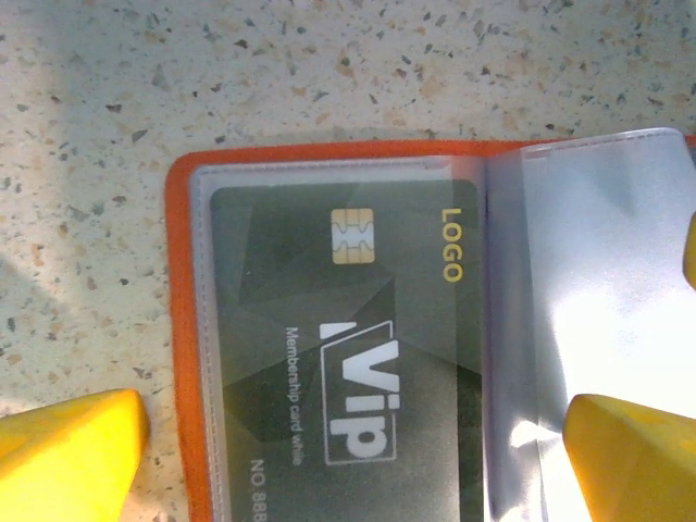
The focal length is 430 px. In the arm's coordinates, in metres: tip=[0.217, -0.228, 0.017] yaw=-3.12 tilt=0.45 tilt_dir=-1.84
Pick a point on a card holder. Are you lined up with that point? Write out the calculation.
Card holder: at (179, 327)
Going straight down, the gripper lands at: (353, 415)
Error right in the image ≈ -0.039 m
Error up in the image ≈ 0.019 m
Image right, in the arm's axes = (cos(yaw), sin(yaw)) = (cos(-3.12), sin(-3.12)) = (-1.000, -0.022)
Image up, in the arm's axes = (-sin(yaw), cos(yaw)) = (0.022, -1.000)
Move = error right × image right + error up × image up = -0.039 × (-1.000, -0.022) + 0.019 × (0.022, -1.000) = (0.039, -0.018) m
New position = tip + move = (0.217, -0.228) + (0.039, -0.018) = (0.256, -0.246) m
Distance to move = √(0.039² + (-0.018)²) = 0.043 m
Lined up (within 0.02 m)? 0.043 ≥ 0.02, so no
